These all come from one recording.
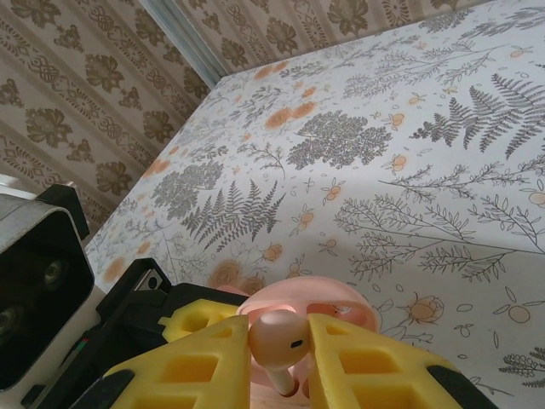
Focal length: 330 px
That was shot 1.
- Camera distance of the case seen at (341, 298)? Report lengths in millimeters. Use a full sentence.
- The depth of the case seen at (341, 298) is 103 mm.
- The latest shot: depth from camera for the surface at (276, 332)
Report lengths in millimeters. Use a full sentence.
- Along the camera's viewing axis, the surface at (276, 332) is 82 mm out.
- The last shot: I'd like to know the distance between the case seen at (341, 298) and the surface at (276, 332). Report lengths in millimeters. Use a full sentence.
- The distance separating the case seen at (341, 298) and the surface at (276, 332) is roughly 29 mm.
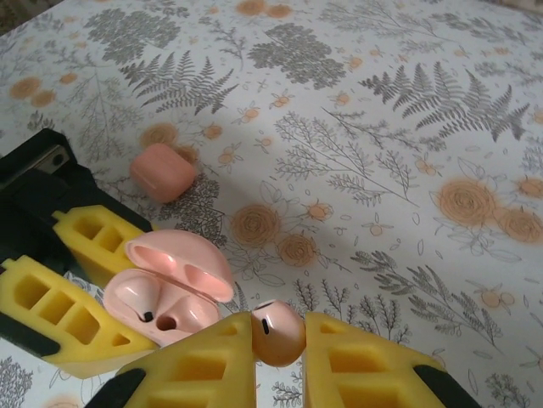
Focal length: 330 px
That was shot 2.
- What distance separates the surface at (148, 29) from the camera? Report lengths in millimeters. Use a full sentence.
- The surface at (148, 29) lies at roughly 443 mm from the camera.
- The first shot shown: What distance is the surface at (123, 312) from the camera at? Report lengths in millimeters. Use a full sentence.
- Along the camera's viewing axis, the surface at (123, 312) is 137 mm out.
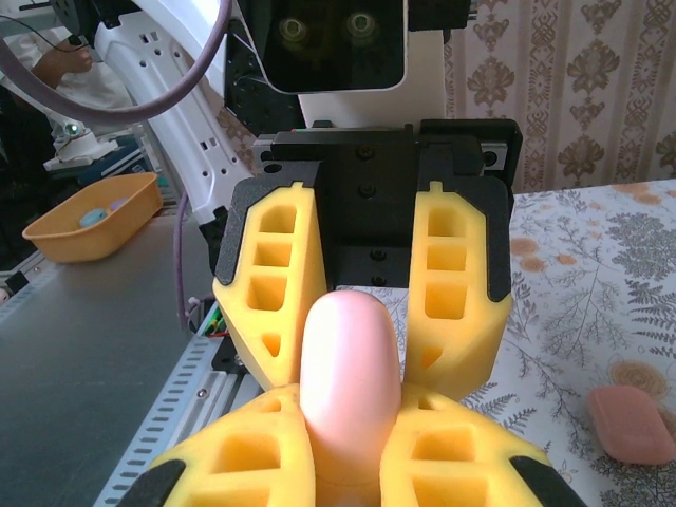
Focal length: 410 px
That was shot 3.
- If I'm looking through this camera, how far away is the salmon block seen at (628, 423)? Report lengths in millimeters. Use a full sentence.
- The range from the camera to the salmon block seen at (628, 423) is 297 mm.
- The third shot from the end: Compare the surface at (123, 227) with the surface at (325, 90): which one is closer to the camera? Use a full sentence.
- Between the surface at (123, 227) and the surface at (325, 90), the lens is nearest to the surface at (325, 90).
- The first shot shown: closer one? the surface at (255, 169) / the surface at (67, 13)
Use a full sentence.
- Out of the surface at (255, 169) and the surface at (67, 13), closest to the camera is the surface at (255, 169).
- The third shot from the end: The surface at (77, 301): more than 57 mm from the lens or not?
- yes
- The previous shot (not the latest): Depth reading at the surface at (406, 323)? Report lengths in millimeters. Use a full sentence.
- From where the picture was taken, the surface at (406, 323) is about 226 mm away.
